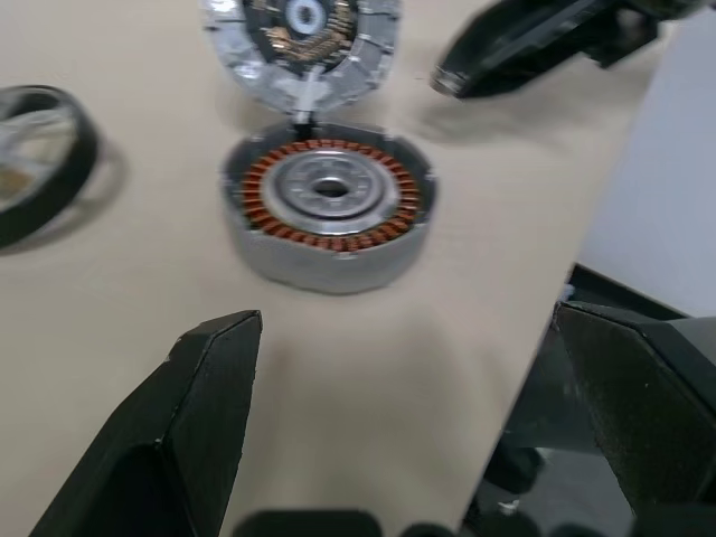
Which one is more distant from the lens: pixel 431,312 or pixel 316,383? Pixel 431,312
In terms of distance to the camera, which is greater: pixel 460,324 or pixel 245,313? Pixel 460,324
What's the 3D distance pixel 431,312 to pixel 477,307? 2.0 centimetres
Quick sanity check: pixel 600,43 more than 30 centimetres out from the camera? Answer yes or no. No
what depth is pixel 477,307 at 18.1 centimetres
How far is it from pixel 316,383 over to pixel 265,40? 14.9 centimetres
